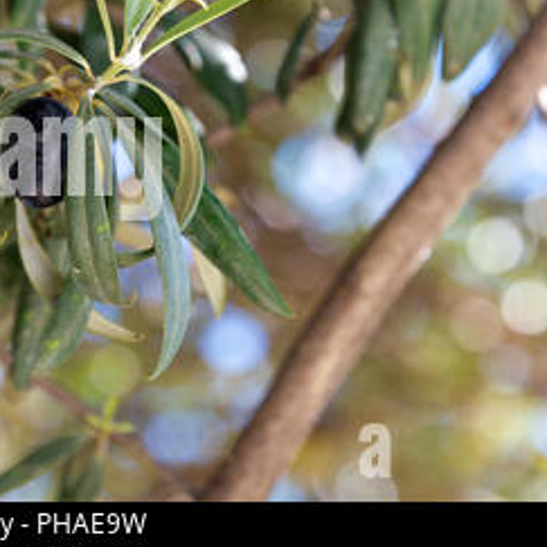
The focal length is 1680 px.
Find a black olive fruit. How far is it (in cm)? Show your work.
Position in the image: (41, 151)
Endpoints: (37, 208), (43, 97)
Size in pixels = sqrt((43 - 37)**2 + (208 - 97)**2) = 111 px
Real size ~ 2.0 cm
Distance = focal length * real size / size in pixels = 1680 * 2.0 / 111 = 30.3 cm
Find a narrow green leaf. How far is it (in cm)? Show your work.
Position in the image: (165, 259)
Endpoints: (131, 133), (174, 359)
Size in pixels = sqrt((174 - 131)**2 + (359 - 133)**2) = 230 px
Real size ~ 3.9 cm
Distance = focal length * real size / size in pixels = 1680 * 3.9 / 230 = 28.5 cm
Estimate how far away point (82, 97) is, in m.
0.300
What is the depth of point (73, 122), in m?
0.296
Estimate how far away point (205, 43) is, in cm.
43.1
